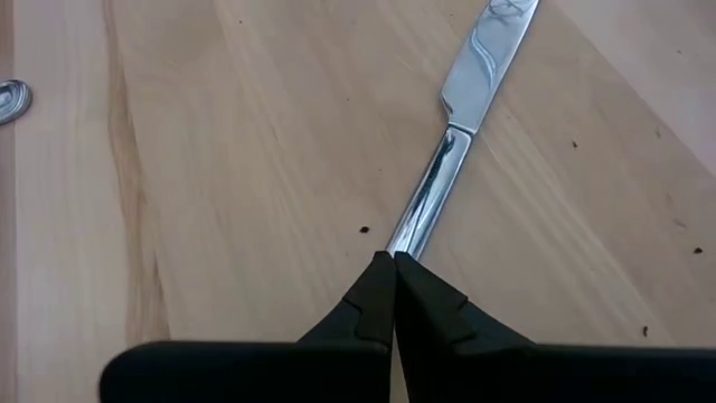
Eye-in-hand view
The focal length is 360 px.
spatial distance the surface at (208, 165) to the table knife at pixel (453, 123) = 3.5 in
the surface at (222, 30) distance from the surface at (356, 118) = 3.0 in
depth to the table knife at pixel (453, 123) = 4.9 in
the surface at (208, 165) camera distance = 5.2 in
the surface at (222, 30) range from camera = 6.2 in
